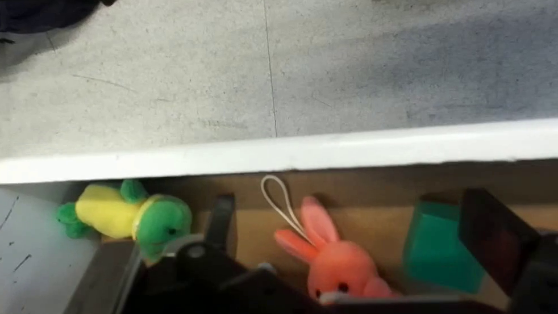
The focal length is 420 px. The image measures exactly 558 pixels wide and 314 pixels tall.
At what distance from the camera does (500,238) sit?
4.82 inches

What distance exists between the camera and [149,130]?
83.0 centimetres

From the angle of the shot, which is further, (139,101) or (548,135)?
(139,101)

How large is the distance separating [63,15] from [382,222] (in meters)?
0.853

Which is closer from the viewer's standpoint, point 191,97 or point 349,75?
point 349,75

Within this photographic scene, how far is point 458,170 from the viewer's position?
0.197 metres

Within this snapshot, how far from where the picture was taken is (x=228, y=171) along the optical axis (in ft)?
0.527

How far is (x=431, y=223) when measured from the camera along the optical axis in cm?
17.6

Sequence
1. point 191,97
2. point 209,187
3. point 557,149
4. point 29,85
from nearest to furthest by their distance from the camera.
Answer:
1. point 557,149
2. point 209,187
3. point 191,97
4. point 29,85

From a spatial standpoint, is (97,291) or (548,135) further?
(548,135)

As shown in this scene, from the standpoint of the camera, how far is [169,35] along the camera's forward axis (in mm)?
815

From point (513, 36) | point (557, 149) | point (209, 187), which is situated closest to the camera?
point (557, 149)

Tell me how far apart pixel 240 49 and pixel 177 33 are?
0.138 metres

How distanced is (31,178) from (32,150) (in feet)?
2.774

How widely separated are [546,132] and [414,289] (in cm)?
11.0

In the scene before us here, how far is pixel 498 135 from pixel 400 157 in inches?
1.20

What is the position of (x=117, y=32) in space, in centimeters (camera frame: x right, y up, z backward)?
(-32.6, 25.3, -85.2)

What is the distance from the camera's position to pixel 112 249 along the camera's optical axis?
111mm

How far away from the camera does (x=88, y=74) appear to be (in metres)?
0.874

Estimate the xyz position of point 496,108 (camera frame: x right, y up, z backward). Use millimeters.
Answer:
(325, 72, -620)

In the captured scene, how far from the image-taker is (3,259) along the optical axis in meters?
0.208

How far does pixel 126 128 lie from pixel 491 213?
31.98 inches

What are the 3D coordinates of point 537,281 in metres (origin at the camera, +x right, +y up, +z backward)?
(0.054, -0.026, -0.087)
